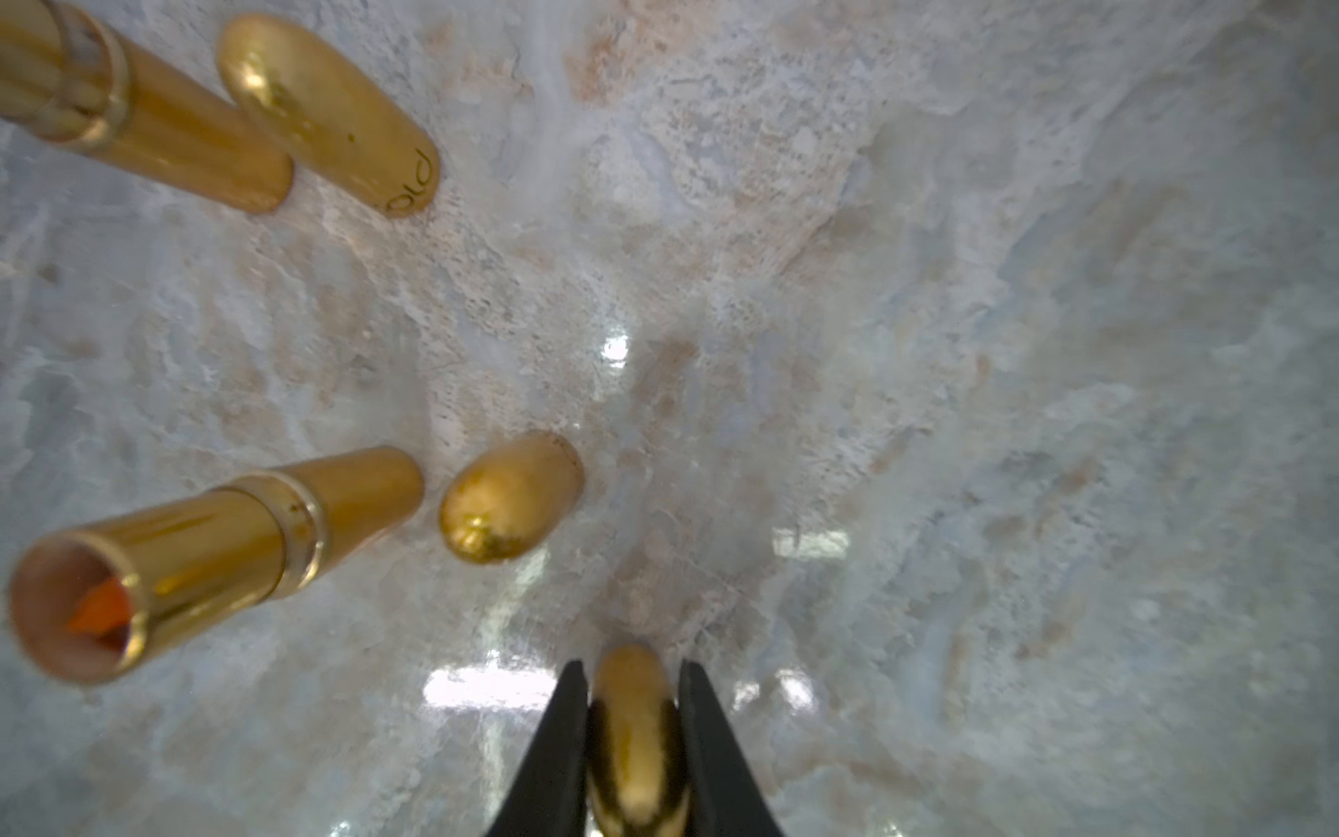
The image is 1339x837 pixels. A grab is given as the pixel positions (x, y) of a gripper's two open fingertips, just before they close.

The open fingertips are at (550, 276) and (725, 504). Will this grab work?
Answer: No

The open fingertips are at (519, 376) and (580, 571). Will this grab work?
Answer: Yes

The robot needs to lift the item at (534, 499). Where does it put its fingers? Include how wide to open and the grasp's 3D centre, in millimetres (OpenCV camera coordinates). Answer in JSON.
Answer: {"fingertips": [[517, 407], [568, 544]], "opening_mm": 29, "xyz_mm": [-20, 11, 97]}

